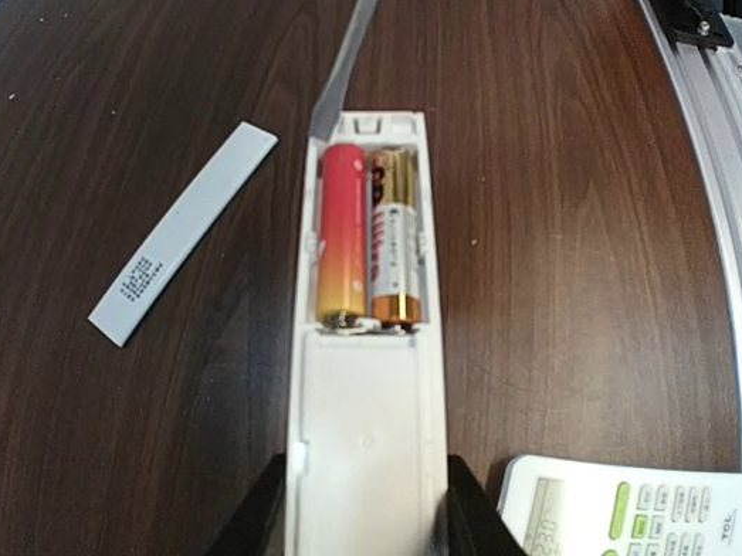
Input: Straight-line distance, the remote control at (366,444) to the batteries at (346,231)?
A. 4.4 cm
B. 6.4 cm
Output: A
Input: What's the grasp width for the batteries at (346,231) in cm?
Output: 1.0 cm.
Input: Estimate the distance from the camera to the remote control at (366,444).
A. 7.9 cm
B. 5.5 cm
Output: A
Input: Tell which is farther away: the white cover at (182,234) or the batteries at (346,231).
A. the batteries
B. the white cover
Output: B
